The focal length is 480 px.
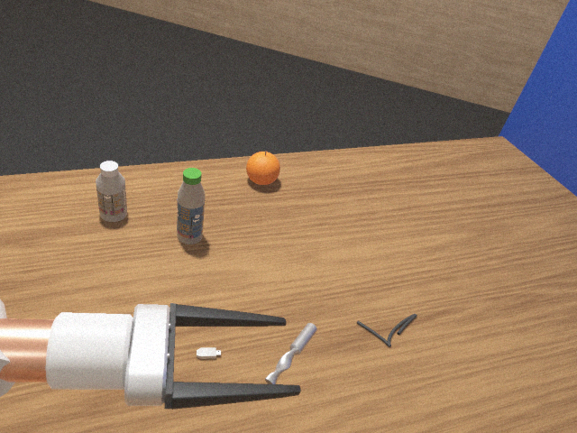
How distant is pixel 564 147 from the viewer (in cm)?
119.2

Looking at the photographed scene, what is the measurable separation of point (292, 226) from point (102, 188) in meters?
0.357

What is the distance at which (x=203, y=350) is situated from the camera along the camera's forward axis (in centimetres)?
68.3

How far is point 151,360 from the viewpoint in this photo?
38.7cm

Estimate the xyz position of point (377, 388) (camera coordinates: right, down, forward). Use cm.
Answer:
(12.6, 24.5, 69.7)

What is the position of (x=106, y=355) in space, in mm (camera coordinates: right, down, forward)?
(-147, 113, 379)

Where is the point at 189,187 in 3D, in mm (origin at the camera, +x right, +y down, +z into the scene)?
(-162, -48, 775)

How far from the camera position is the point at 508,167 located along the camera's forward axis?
4.046 feet

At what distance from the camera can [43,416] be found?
58.0 cm

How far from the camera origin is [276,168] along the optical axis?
98.3 centimetres

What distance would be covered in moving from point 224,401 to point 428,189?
2.703 feet

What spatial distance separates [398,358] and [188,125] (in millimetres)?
2053

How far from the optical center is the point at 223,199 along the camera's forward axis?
957mm

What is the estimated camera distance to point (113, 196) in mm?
820

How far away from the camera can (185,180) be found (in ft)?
2.527

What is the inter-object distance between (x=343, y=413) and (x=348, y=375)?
0.060 meters
